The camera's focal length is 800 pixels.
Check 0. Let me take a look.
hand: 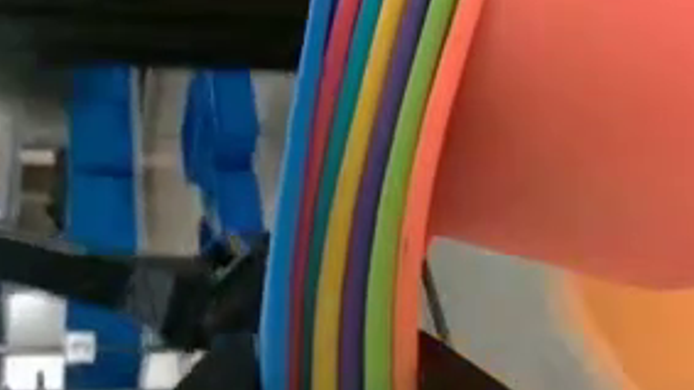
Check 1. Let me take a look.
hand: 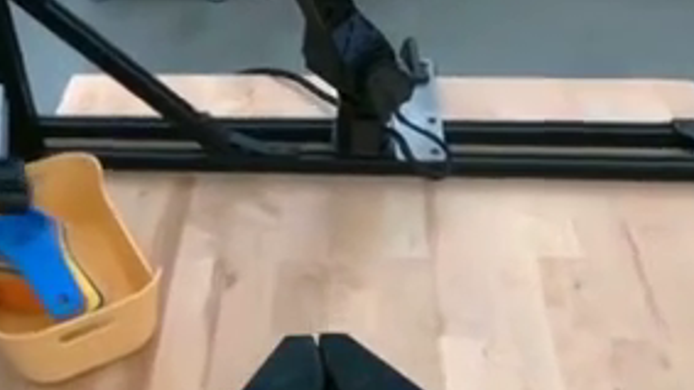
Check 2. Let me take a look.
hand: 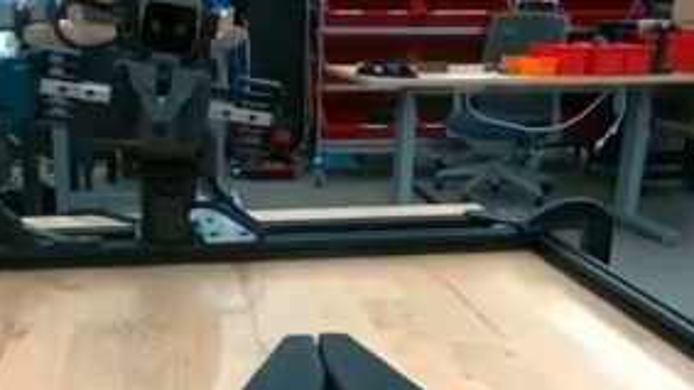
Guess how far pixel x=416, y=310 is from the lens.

Around 0.660m.

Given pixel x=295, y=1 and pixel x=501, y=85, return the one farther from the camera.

Pixel x=295, y=1.

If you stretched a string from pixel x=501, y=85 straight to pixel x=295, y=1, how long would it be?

Around 1.461m.

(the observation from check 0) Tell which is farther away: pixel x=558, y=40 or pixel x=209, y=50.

Pixel x=209, y=50.

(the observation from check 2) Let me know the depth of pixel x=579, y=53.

Around 3.328m.

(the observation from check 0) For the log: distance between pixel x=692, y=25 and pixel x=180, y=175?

Around 3.718m.

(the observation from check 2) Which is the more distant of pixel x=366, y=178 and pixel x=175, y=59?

Pixel x=366, y=178.

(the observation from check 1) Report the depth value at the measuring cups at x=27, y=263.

Around 0.598m.

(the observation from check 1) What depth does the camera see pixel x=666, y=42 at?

Around 2.642m.

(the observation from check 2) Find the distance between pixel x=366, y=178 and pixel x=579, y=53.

Around 1.579m.

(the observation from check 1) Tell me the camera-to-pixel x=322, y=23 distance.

Around 0.706m.

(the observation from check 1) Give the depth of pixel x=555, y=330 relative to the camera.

Around 0.686m.

